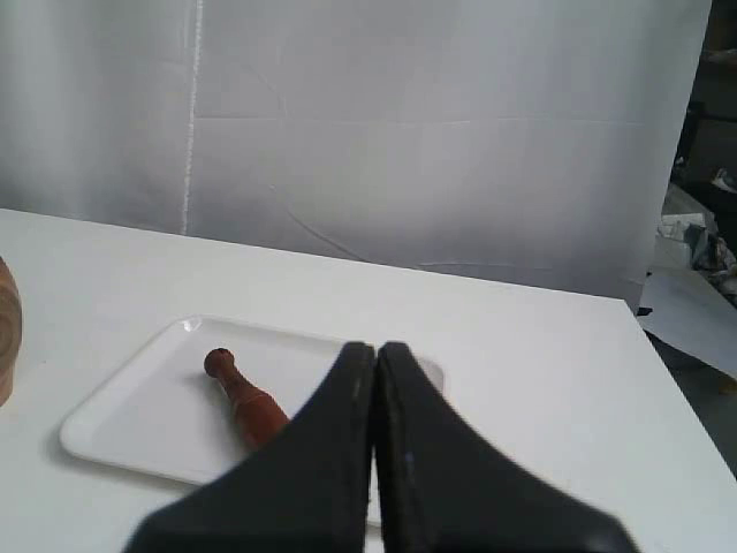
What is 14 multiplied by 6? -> 84
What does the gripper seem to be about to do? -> It seems to be about to pick up the reddish-brown object.
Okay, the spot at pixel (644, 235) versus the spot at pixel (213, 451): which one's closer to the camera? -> The spot at pixel (213, 451)
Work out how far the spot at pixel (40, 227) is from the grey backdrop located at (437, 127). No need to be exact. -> 21 inches
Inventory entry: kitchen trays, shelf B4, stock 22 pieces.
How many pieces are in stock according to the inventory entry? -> The entry lists 22 pieces in stock.
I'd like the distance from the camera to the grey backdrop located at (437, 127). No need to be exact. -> 30 inches
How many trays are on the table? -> One tray
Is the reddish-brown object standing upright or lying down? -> It is lying down.
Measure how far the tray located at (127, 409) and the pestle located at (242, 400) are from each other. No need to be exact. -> 3 inches
